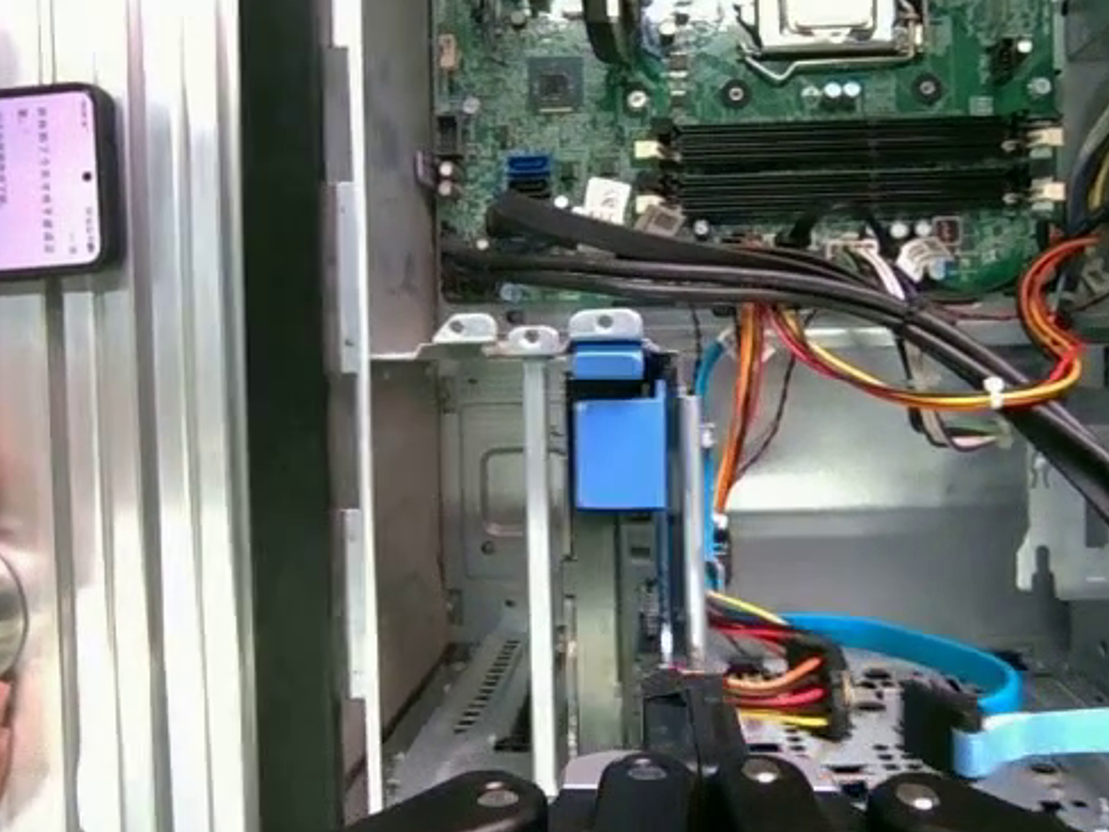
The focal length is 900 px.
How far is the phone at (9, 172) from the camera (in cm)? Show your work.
True size ≈ 7.9 cm
Opposite edges: (4, 89), (16, 278)
Size in the image = sqrt((16 - 4)^2 + (278 - 89)^2) = 189 px
Depth = focal length * true size / size in the image = 900 * 7.9 / 189 = 37.6 cm
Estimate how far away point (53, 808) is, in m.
0.385
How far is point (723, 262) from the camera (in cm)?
28.8
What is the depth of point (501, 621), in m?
0.370
